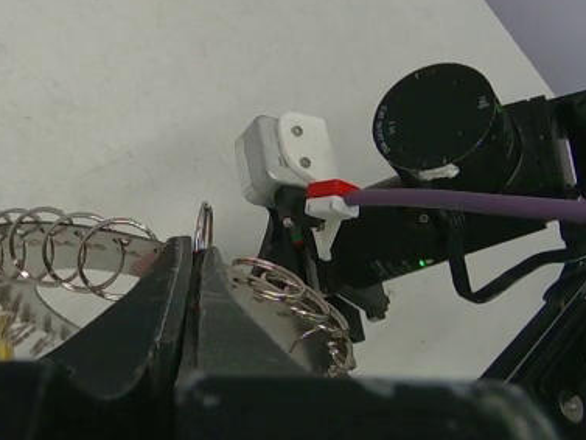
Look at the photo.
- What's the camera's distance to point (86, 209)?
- around 42.9 centimetres
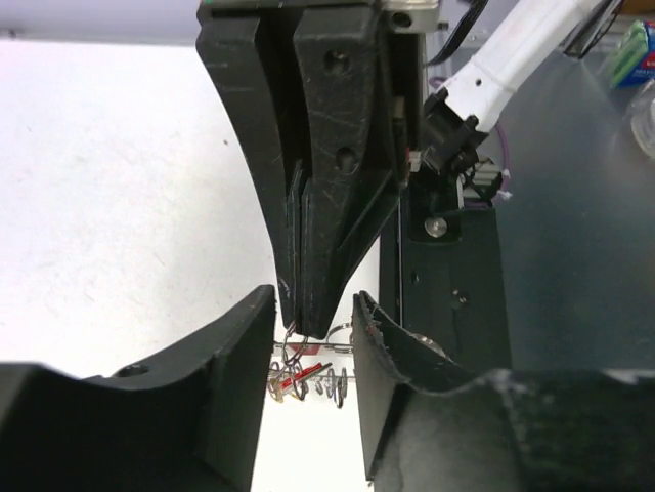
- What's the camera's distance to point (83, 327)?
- around 51.0 centimetres
